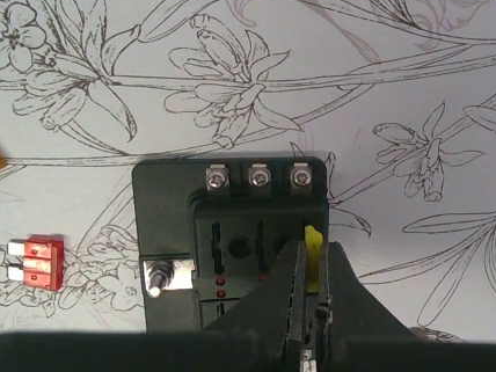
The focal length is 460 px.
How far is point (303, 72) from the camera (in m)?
0.166
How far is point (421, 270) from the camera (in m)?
0.194
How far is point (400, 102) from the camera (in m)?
0.175
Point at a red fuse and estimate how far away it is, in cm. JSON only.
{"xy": [42, 270], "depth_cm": 16.6}
